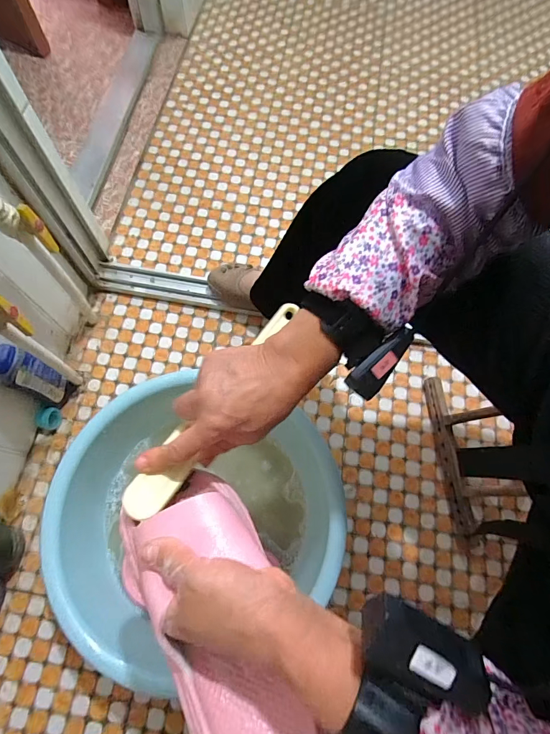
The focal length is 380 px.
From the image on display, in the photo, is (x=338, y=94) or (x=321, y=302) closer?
(x=321, y=302)

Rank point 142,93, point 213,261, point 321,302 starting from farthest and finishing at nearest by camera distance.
point 142,93 → point 213,261 → point 321,302

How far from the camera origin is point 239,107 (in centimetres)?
103.6

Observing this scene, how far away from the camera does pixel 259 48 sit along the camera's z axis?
1092 mm

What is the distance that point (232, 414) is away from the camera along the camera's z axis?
309 millimetres

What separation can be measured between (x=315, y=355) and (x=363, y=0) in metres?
1.32

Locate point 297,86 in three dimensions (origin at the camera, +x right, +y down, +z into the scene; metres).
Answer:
(0.063, -0.774, 1.043)

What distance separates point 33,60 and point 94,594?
128.3 centimetres

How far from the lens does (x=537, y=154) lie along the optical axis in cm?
22.7

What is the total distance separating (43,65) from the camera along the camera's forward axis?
1010 millimetres

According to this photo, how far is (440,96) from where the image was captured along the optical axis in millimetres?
1017

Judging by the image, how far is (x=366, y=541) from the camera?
2.293 feet

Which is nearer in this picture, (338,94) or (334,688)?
(334,688)

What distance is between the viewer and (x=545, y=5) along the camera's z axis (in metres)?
1.09

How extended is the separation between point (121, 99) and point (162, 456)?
41.37 inches

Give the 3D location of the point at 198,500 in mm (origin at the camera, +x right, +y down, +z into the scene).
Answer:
(-63, 109, 310)

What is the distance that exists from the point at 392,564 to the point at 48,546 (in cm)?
56.3

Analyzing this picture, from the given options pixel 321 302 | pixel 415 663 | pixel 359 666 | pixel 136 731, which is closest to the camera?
pixel 415 663

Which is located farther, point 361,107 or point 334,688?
point 361,107

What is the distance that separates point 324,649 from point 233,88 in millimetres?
1260

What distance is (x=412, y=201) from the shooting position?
11.59 inches

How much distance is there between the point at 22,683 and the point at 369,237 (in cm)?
83.2

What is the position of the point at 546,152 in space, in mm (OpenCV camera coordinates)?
(159, -126, 222)
